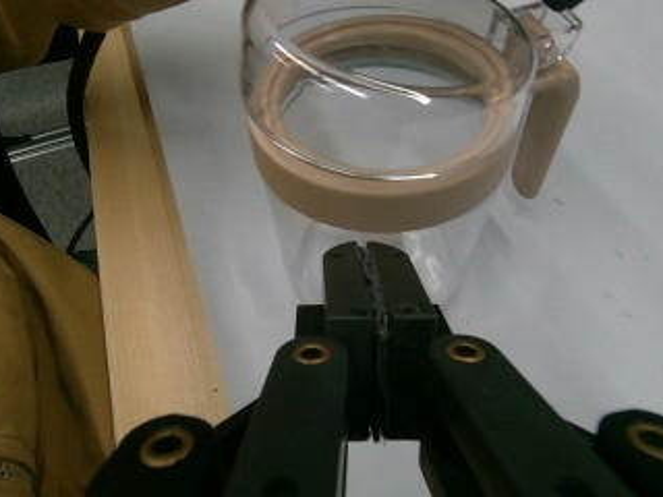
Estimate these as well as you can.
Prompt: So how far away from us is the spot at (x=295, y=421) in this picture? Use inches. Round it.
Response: 2 inches

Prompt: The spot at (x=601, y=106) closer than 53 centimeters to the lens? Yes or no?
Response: yes

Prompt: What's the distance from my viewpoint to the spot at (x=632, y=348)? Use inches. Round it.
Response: 7 inches

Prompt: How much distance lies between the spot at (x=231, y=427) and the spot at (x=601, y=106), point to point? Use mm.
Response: 271 millimeters

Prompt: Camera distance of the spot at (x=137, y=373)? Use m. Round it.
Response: 0.19 meters

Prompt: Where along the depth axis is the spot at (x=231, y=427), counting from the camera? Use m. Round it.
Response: 0.06 meters

